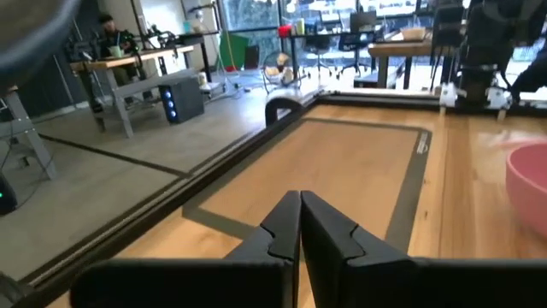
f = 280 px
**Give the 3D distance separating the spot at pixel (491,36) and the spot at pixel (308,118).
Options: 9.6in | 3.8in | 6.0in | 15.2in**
15.2in

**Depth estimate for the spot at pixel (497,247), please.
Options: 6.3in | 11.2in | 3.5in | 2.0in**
11.2in

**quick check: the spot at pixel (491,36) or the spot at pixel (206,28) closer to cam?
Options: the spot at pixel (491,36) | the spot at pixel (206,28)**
the spot at pixel (491,36)

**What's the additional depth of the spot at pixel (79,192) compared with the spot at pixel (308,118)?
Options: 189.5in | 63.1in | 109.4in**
63.1in

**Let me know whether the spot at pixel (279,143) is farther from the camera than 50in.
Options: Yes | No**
No

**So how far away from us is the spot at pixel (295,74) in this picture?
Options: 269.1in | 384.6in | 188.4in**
188.4in

